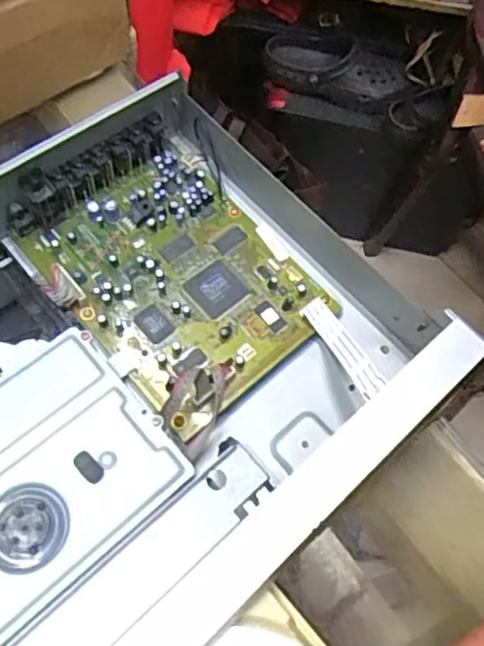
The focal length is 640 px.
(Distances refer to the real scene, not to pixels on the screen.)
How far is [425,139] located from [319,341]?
3.125 ft

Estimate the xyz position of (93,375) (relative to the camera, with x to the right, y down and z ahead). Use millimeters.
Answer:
(-68, 23, 299)

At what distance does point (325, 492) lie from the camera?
0.28 meters

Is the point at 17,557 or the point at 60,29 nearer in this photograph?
the point at 17,557

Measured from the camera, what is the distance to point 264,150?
1.28 meters

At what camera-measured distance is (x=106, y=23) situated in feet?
1.44

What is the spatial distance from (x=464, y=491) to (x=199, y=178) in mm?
241

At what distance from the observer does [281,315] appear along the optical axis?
370 millimetres

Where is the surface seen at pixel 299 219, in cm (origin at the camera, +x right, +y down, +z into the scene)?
(3.7, -6.7, 40.9)

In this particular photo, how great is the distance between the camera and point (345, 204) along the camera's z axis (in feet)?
4.22

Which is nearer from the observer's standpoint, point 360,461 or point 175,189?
point 360,461

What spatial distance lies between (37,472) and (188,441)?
0.273 ft

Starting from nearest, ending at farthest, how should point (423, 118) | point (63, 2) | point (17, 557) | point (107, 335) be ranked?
point (17, 557) < point (107, 335) < point (63, 2) < point (423, 118)

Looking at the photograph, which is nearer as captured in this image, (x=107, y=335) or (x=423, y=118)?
(x=107, y=335)

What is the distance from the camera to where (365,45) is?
47.38 inches

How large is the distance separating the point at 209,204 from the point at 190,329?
87 millimetres

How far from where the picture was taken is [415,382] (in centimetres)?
30.3

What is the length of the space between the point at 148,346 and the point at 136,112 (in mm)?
145

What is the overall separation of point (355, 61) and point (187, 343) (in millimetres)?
1022

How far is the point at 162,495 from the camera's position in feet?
0.92

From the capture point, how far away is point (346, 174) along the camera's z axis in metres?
1.25

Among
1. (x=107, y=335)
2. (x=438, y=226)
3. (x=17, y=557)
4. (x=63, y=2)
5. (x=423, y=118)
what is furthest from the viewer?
(x=438, y=226)

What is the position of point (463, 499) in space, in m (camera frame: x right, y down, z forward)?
(0.122, 0.097, 0.363)
